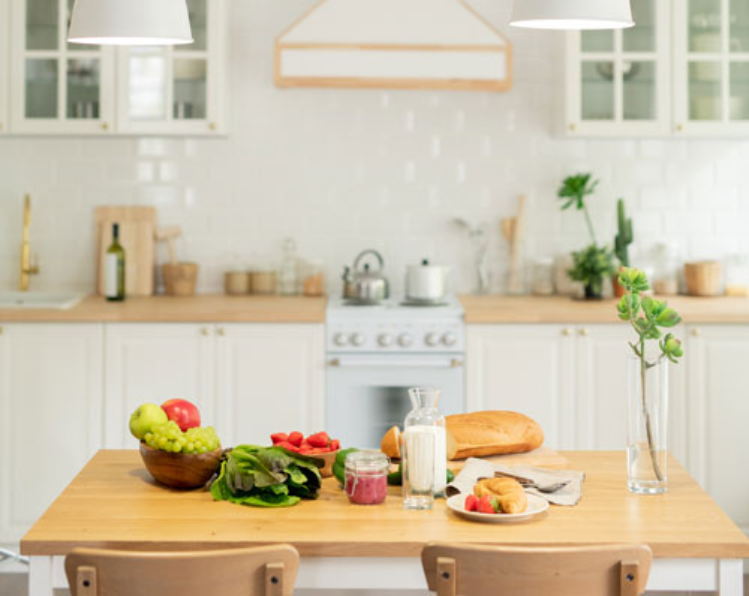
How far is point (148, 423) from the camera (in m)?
2.445
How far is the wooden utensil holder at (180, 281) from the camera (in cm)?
520.7
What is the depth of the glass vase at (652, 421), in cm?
245.5
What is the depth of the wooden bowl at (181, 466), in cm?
243.9
